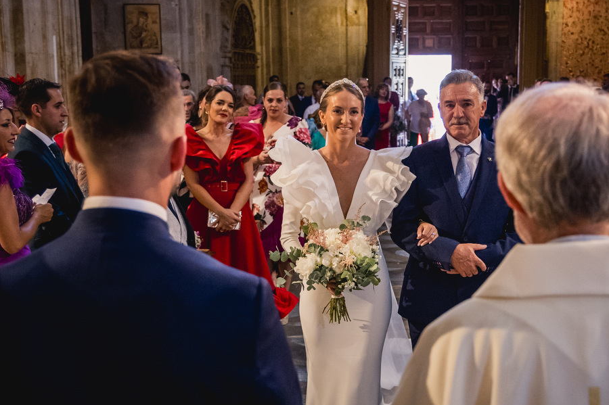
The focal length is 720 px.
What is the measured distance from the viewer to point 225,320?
4.07 ft

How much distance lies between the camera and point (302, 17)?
18.9m

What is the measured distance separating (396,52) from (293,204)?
15.7m

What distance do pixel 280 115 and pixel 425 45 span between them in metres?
16.4

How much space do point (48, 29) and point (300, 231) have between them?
6.49m

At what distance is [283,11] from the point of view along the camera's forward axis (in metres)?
18.9

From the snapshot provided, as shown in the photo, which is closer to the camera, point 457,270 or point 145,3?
point 457,270

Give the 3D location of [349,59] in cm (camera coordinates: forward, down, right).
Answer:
(1893, -373, 118)

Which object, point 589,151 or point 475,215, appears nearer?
point 589,151

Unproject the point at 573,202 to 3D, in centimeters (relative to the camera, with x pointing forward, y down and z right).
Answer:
(122, 0, 46)

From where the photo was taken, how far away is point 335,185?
140 inches

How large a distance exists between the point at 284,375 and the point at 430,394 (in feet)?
0.88

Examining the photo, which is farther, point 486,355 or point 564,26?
point 564,26

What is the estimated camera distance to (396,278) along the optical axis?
7139 mm

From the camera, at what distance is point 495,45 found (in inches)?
876

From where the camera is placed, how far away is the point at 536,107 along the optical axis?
48.9 inches

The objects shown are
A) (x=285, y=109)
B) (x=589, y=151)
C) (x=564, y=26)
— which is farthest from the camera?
(x=564, y=26)

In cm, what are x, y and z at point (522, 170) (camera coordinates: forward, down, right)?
(124, -6, 38)

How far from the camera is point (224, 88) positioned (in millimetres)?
5315

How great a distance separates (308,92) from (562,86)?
723 inches

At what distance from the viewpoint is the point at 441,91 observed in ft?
11.1

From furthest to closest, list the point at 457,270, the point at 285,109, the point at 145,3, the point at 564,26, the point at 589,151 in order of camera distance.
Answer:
the point at 564,26
the point at 145,3
the point at 285,109
the point at 457,270
the point at 589,151

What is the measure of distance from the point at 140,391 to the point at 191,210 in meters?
4.05
